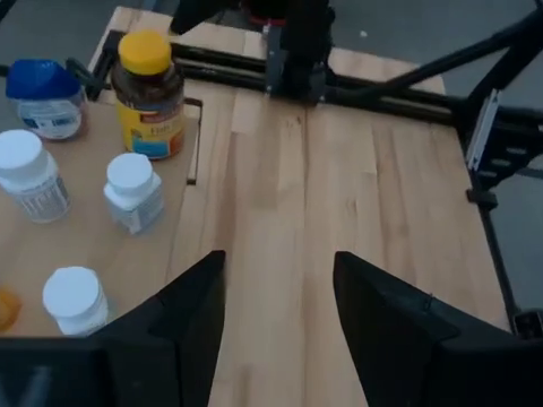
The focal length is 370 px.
The end-effector-frame vertical offset from the gripper line to the yellow cap comes out to 7.6 centimetres up.
To line the gripper up with the blue-capped bottle, it should move 22.1 centimetres to the left and 3.7 centimetres up.
Horizontally, the yellow cap is offset from the gripper to the left.
